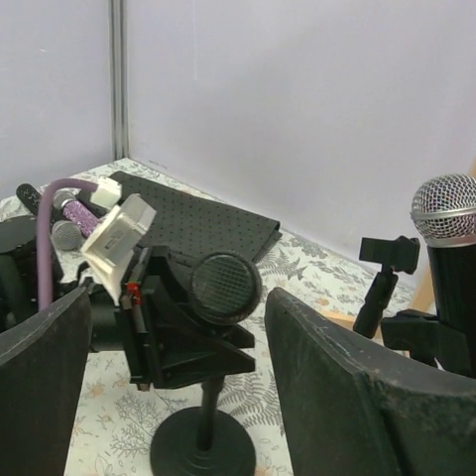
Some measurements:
The approach depth from the fingertips to the microphone @ (451, 200) is about 12.5 cm.
Relative to the gripper, the microphone @ (451, 200) is on the right.
